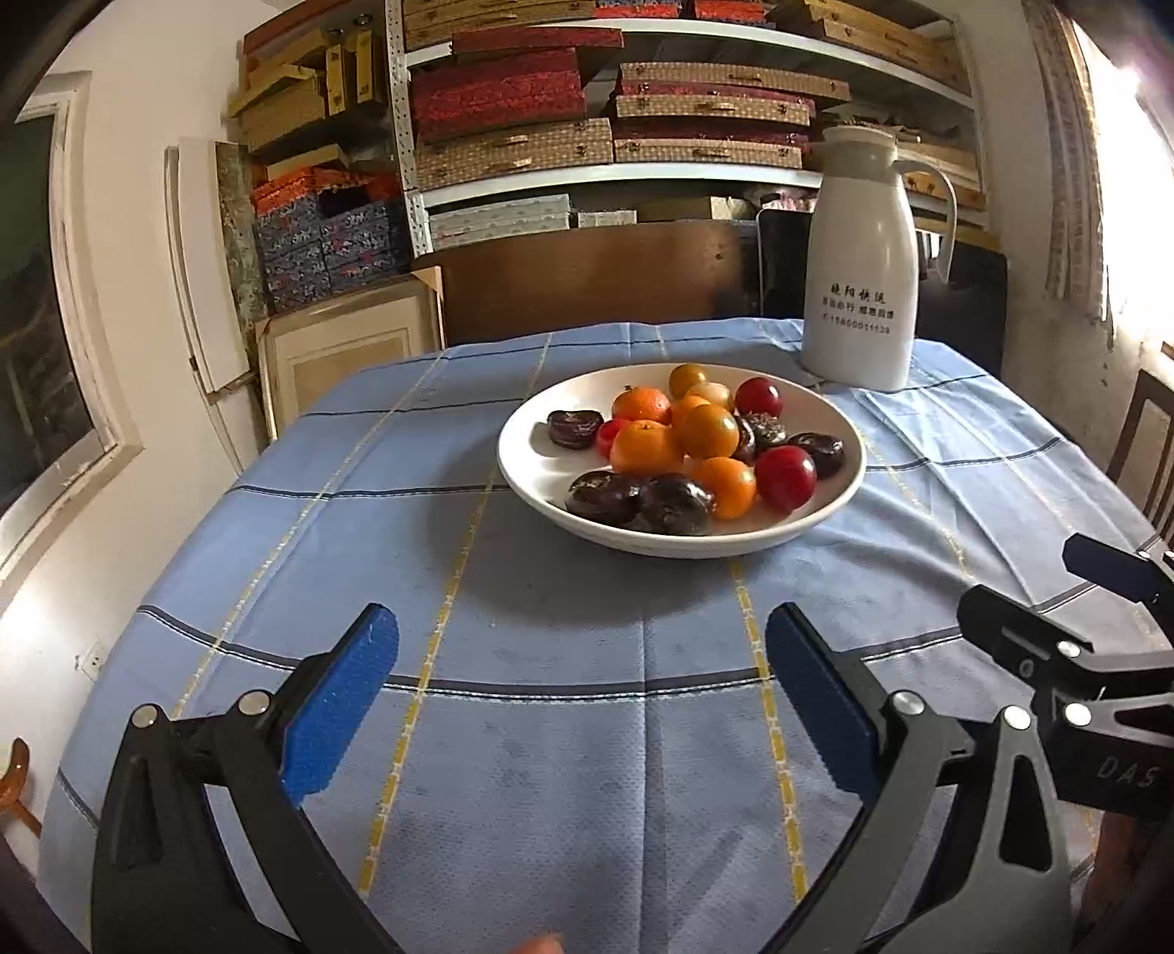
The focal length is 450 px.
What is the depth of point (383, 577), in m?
0.254
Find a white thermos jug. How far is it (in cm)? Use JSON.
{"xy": [862, 246], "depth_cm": 34.8}
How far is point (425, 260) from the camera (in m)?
1.092
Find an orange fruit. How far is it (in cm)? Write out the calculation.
Location: (727, 478)
Edges: (713, 458), (745, 513)
Apparent size = sqrt((745 - 713)^2 + (513 - 458)^2) = 64 px
Actual size ≈ 3.6 cm
Distance = focal length * actual size / apparent size = 450 * 3.6 / 64 = 25.3 cm
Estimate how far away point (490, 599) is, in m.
0.235
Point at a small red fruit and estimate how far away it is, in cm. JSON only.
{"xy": [784, 472], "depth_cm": 23.6}
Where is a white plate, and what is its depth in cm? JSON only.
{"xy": [540, 468], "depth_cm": 31.5}
